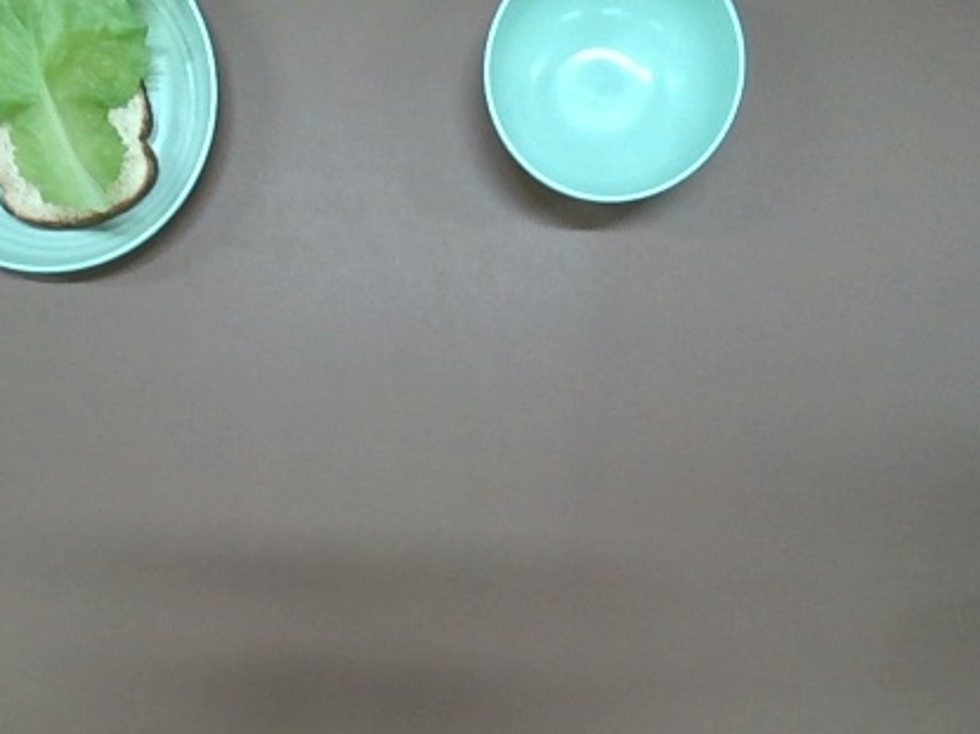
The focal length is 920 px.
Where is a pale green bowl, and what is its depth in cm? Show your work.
Pixel: (612, 50)
Edges: (485, 67), (745, 67)
Apparent size = 745 - 485 = 260 px
Physical size: about 13.6 cm
Distance from the camera = focal length * physical size / apparent size = 920 * 13.6 / 260 = 48.1 cm
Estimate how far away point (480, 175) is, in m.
0.533
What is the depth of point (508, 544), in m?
0.565
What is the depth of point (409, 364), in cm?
54.9
